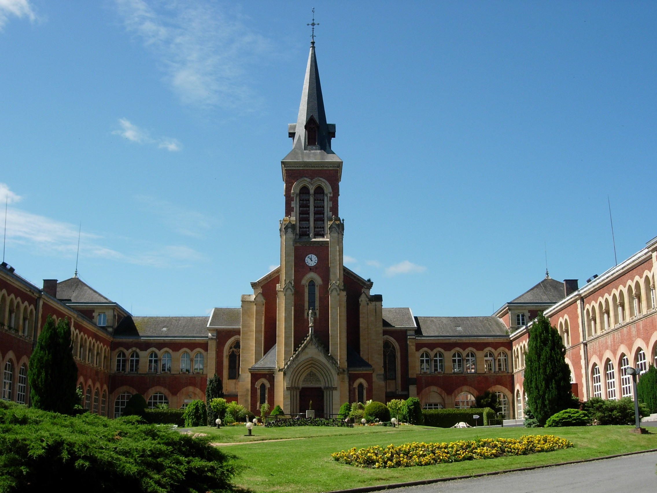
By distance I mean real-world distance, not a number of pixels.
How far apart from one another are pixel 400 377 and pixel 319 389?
11.6 meters

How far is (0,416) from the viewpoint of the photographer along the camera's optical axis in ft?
43.1

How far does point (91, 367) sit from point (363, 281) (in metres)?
22.1

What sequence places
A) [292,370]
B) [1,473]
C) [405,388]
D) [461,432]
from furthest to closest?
1. [405,388]
2. [292,370]
3. [461,432]
4. [1,473]

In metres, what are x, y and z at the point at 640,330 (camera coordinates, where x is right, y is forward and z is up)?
(15.70, 35.22, -4.24)

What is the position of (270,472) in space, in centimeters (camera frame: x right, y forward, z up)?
(-149, 1788, -577)

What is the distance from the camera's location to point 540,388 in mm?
34781

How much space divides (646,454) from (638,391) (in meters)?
13.4

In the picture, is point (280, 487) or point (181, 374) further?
point (181, 374)

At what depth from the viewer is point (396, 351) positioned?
59.9 m

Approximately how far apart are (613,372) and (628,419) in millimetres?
9162

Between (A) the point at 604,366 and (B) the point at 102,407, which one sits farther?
(B) the point at 102,407

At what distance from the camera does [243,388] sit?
169 feet

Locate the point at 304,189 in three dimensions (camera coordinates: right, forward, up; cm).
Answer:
(-187, 5550, 448)

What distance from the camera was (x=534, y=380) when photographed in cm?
3547

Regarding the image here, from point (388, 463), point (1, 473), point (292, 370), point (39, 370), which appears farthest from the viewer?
point (292, 370)

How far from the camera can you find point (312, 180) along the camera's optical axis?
55.6 metres

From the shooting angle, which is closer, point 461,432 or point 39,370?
point 461,432

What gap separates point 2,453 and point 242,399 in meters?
40.4

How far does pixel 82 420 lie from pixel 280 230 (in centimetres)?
3939

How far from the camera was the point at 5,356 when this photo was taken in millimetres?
37844

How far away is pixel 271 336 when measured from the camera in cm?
5375

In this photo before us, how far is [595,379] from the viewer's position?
41.9 meters
